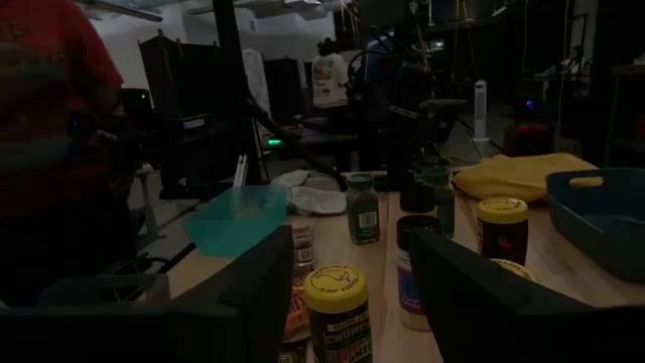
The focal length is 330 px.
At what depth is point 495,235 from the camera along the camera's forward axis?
0.340 metres

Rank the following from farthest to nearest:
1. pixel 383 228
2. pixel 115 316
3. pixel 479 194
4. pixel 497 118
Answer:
pixel 497 118, pixel 479 194, pixel 383 228, pixel 115 316

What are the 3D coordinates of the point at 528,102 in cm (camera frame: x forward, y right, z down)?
(456.0, 284.2, -115.0)

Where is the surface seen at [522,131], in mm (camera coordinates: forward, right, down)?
(3651, 2206, -593)

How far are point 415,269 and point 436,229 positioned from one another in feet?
0.747

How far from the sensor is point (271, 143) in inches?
35.50

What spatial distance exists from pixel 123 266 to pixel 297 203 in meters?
0.334

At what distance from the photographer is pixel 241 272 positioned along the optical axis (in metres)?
0.072

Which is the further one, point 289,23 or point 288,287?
point 289,23

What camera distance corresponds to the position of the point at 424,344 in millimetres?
318

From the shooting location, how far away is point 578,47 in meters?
3.932

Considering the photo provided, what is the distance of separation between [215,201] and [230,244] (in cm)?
12.0

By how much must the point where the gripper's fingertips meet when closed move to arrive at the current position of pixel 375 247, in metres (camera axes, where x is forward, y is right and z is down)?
(0.406, 0.068, 0.080)

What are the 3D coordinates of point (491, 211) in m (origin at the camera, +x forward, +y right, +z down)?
(0.341, 0.173, 0.028)

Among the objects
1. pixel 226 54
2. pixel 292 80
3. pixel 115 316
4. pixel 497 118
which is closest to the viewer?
pixel 115 316

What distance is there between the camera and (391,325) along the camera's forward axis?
0.349m

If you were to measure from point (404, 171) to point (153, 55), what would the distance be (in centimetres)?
295.2

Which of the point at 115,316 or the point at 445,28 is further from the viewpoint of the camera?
the point at 445,28

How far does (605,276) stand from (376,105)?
386 millimetres

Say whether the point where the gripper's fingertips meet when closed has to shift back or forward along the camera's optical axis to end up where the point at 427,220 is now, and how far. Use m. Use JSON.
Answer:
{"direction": "forward", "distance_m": 0.213}

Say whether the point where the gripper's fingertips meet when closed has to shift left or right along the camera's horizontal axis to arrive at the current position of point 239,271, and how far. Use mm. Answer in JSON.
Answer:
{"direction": "left", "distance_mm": 30}

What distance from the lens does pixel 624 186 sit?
505mm

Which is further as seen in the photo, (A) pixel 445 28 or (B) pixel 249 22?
(A) pixel 445 28

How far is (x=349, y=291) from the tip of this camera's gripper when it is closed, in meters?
0.139

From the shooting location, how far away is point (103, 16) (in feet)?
12.926

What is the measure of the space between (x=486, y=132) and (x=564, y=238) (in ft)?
16.067

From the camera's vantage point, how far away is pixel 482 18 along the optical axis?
15.908 ft
